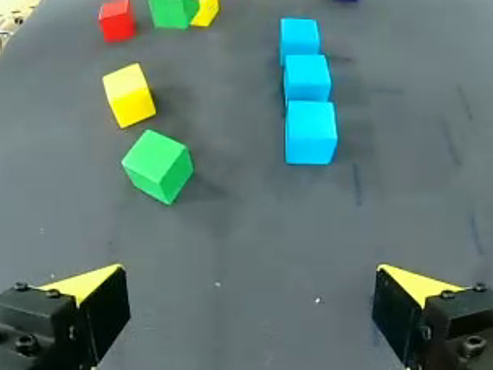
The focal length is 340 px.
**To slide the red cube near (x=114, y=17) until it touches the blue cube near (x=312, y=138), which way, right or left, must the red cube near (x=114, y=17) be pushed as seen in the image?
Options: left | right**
right

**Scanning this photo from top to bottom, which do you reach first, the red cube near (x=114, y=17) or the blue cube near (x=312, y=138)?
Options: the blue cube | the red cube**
the red cube

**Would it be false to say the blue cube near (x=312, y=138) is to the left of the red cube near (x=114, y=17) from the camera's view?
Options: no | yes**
yes

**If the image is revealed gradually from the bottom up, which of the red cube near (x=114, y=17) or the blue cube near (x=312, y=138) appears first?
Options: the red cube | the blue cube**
the blue cube

